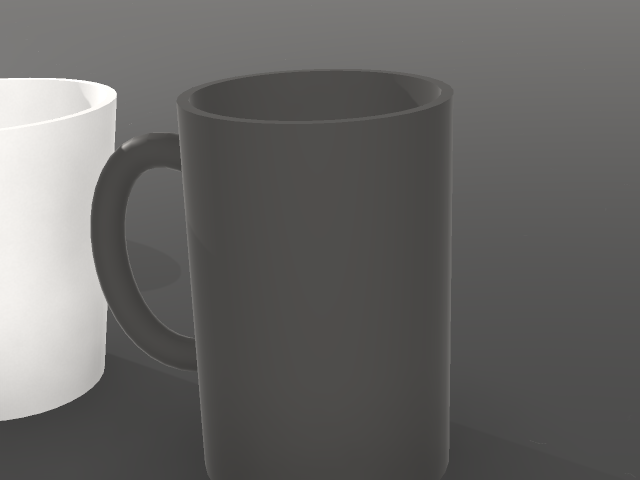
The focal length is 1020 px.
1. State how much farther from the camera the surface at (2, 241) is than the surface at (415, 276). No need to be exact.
43 mm
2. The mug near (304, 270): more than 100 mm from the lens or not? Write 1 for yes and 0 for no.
1
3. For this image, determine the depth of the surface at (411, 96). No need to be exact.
276 mm
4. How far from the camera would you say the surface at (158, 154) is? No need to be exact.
275 mm
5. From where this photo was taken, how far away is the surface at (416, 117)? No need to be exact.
233 mm
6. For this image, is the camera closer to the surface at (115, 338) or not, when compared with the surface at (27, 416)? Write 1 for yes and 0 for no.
0
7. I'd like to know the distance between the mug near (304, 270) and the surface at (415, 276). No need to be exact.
28 mm
